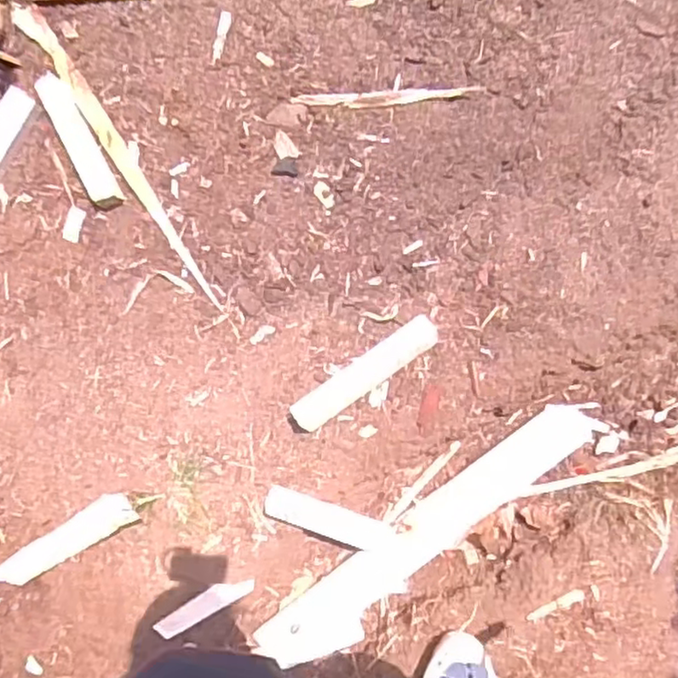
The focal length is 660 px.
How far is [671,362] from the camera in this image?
1318mm

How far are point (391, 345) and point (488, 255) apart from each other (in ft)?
0.813

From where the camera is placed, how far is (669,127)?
125.1 cm

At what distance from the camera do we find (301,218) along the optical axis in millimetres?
1263

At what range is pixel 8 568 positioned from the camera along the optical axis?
1.362m

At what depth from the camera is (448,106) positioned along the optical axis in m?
1.279

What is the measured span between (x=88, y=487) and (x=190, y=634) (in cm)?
35.5

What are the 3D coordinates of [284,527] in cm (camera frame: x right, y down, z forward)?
(-10.2, 35.7, 124.2)

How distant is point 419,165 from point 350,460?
57.6 centimetres

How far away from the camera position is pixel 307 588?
52.61 inches

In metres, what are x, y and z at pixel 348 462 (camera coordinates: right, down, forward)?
(0.018, 0.233, 1.235)

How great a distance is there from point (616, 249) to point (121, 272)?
93.6 centimetres

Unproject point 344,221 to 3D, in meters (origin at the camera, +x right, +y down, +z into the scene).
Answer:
(0.011, -0.225, 1.259)

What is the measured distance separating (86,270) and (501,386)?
831mm

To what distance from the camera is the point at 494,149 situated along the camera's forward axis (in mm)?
1253

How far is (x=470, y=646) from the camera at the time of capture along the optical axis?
1143 mm

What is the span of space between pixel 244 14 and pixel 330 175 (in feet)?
1.338

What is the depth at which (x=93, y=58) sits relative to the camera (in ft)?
4.622
